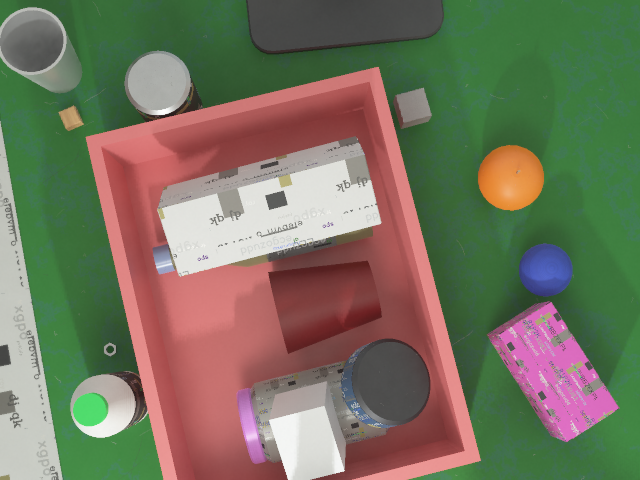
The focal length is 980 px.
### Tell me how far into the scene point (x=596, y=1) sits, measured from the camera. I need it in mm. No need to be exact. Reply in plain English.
That's 1118mm.

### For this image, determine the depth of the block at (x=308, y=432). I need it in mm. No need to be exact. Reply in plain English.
I'd estimate 926mm.

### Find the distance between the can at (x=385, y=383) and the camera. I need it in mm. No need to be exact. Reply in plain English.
Roughly 952mm from the viewpoint.

